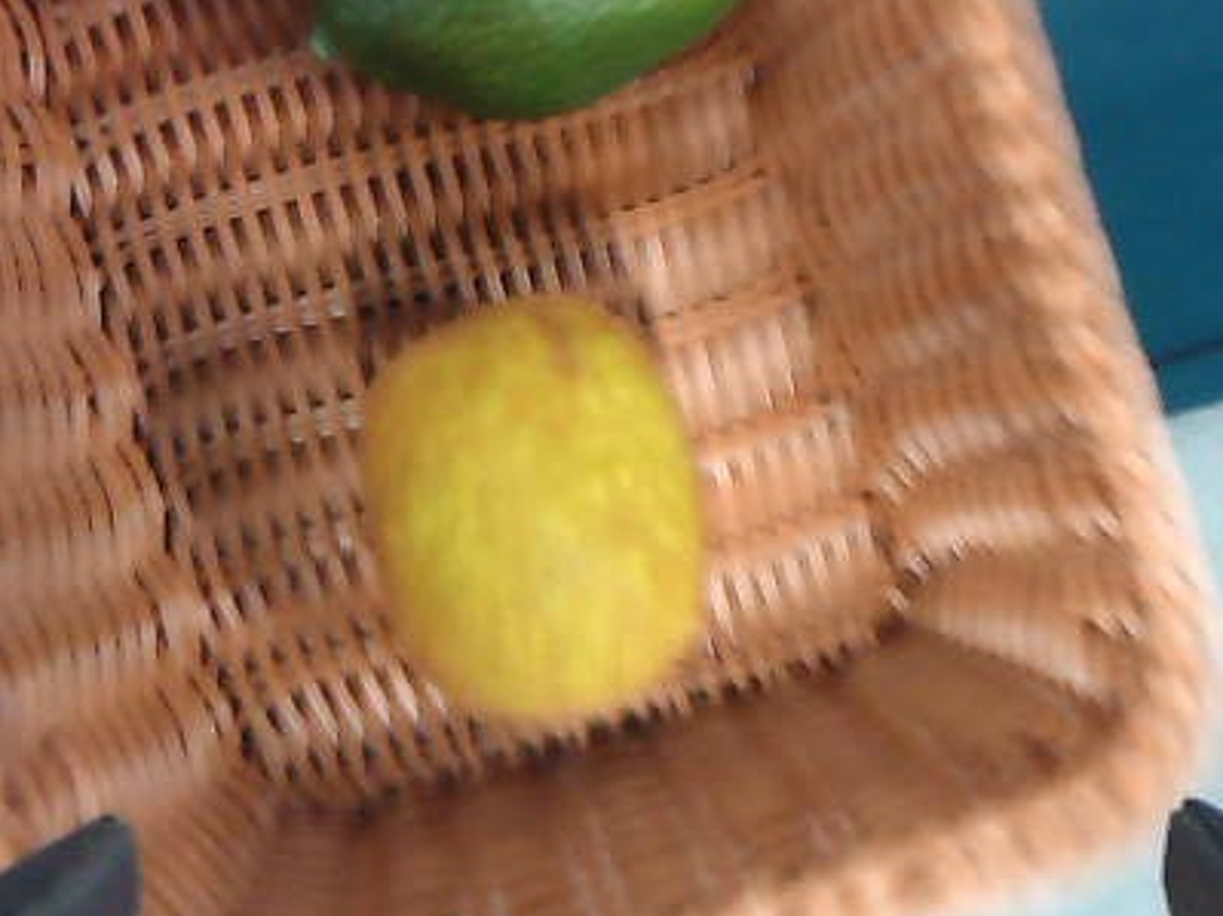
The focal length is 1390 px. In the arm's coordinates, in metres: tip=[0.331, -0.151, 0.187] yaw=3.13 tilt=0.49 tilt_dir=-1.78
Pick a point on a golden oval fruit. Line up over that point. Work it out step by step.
Golden oval fruit: at (537, 510)
Where the gripper would land: (588, 757)
Error right in the picture ~ -0.010 m
Error up in the picture ~ 0.042 m
Picture right, in the arm's axes = (cos(yaw), sin(yaw)) = (cos(3.13), sin(3.13)) = (-1.000, 0.012)
Picture up, in the arm's axes = (-sin(yaw), cos(yaw)) = (-0.012, -1.000)
Move = error right * picture right + error up * picture up = -0.010 * (-1.000, 0.012) + 0.042 * (-0.012, -1.000) = (0.009, -0.042) m
Goal = tip + move = (0.331, -0.151) + (0.009, -0.042) = (0.340, -0.193) m
Distance to move = sqrt(0.009**2 + (-0.042)**2) = 0.043 m
Lined up before moving (within 0.02 m)? 0.043 >= 0.02, so no
